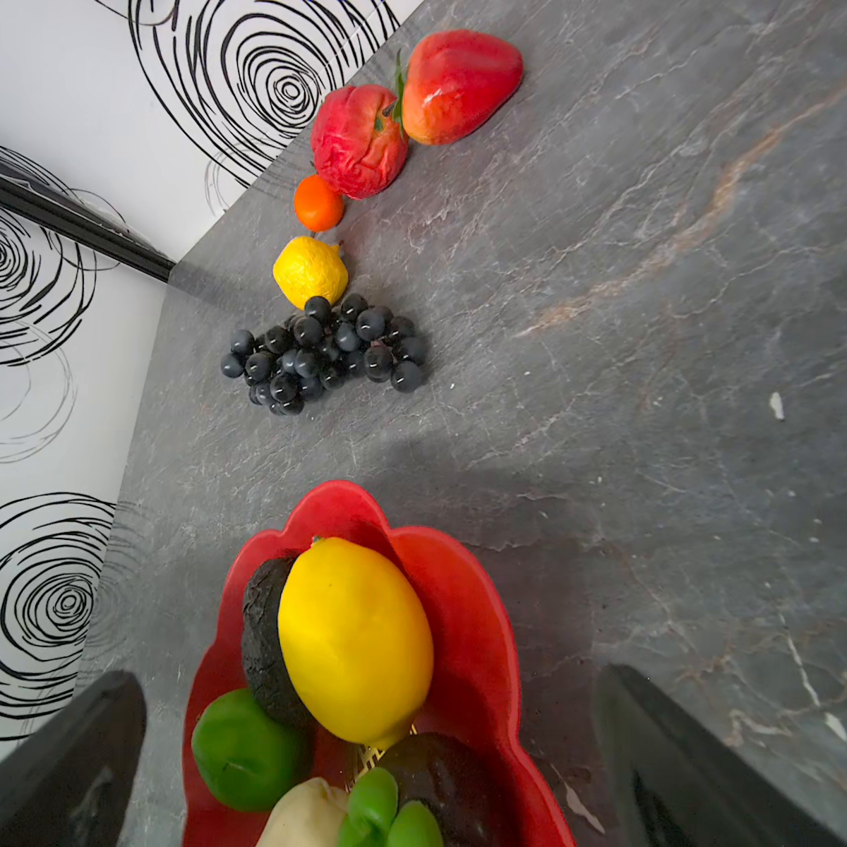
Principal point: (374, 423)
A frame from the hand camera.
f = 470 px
Find x, y, z, in inches, such that the yellow lemon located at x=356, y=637 is at the fingertip point plus (x, y, z) along the camera axes x right, y down, z forward. Answer: (-0.2, 1.4, 4.2)
Tell me where the dark avocado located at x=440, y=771 is, measured from the fingertips: x, y, z in inches, camera axes x right, y down, z forward. Answer: (1.0, 2.7, 3.0)
